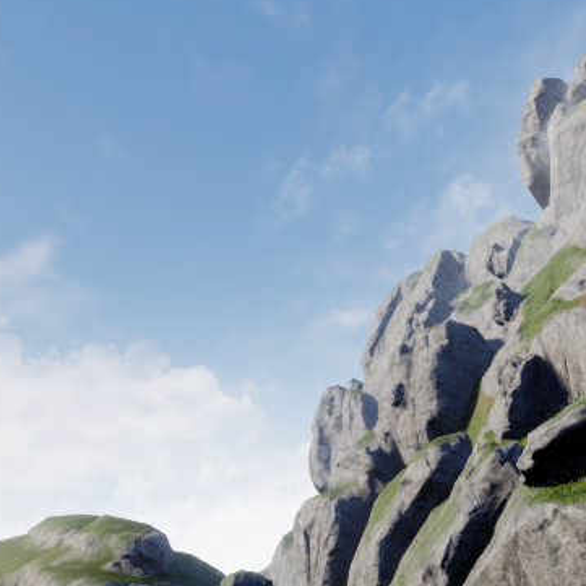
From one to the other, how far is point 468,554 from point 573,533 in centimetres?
1643

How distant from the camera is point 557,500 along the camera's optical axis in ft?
98.4

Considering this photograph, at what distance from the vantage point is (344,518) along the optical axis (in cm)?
6790

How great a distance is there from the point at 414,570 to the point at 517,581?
12555 millimetres

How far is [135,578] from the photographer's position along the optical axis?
174 feet

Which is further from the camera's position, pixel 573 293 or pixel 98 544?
pixel 573 293

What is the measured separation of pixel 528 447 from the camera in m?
34.0

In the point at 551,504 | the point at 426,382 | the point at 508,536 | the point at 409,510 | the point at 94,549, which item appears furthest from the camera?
the point at 426,382

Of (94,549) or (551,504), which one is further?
(94,549)

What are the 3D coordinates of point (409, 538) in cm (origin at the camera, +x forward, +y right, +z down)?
(6074, 1469, 3105)

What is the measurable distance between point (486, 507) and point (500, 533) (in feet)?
29.5

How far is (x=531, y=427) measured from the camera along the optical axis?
54912 millimetres

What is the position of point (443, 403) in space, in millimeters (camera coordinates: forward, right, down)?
(73748, 22031, 16630)

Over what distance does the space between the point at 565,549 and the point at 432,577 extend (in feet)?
53.9

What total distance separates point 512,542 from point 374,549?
3103cm

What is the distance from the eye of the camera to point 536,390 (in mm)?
57163

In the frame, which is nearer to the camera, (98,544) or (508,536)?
(508,536)

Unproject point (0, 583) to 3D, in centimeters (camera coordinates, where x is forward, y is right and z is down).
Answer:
(5519, -3358, 3353)

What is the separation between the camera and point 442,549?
41571mm

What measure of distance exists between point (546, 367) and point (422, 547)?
86.6ft

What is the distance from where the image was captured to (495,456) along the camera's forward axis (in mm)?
47234

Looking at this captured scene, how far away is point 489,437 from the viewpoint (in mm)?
59505

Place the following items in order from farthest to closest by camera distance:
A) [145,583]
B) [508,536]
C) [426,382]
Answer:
[426,382], [145,583], [508,536]
